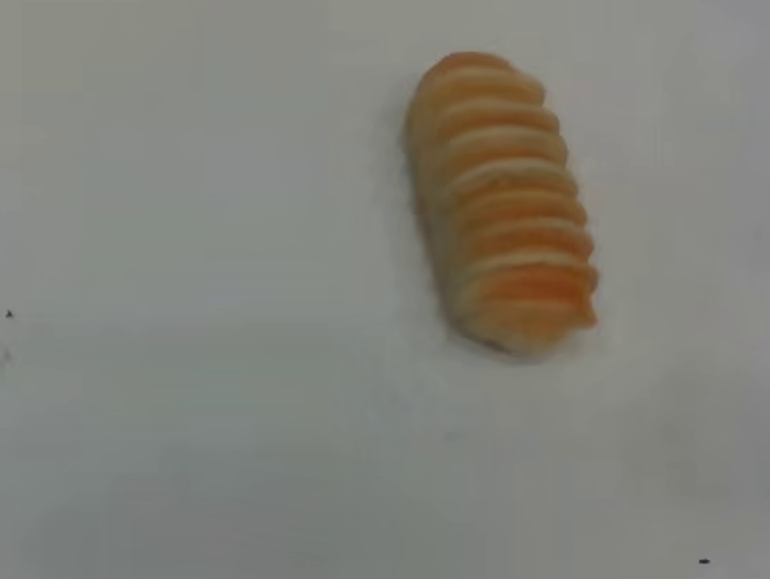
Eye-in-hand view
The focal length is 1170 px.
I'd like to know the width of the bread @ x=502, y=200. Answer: 0.066 meters
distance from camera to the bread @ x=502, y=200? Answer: 0.481 meters
